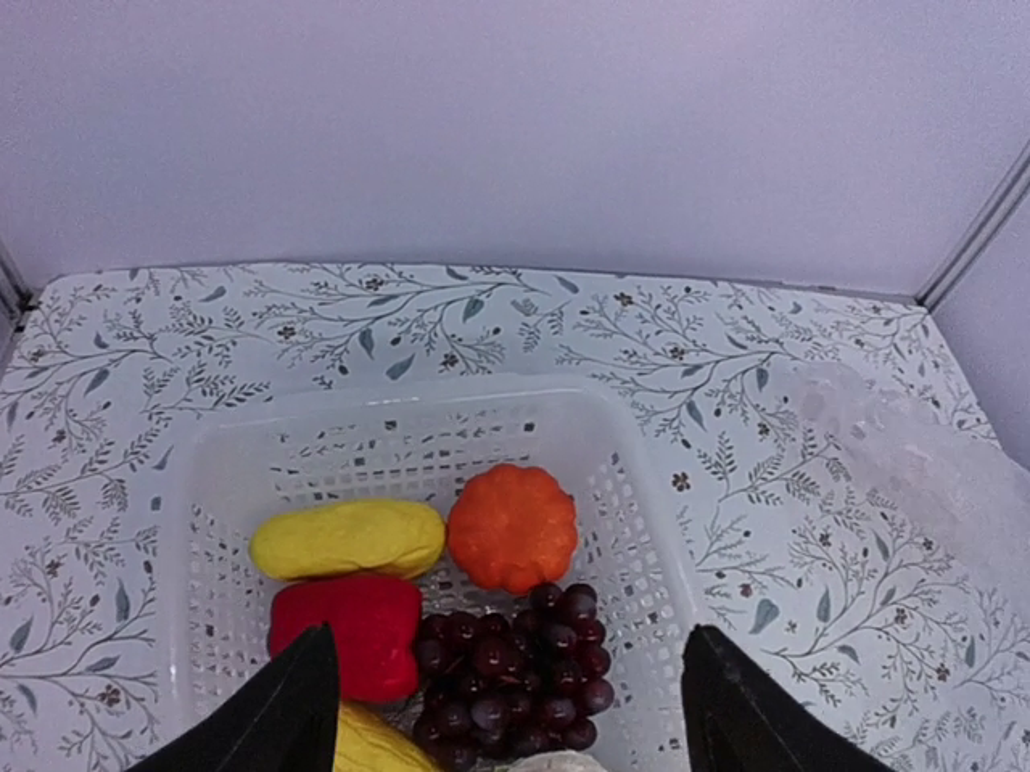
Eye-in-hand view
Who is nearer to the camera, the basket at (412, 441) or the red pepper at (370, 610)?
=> Looks like the red pepper.
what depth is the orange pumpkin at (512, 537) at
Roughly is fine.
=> Looks like 302 millimetres.
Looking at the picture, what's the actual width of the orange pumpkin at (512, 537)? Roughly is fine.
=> Just about 76 millimetres.
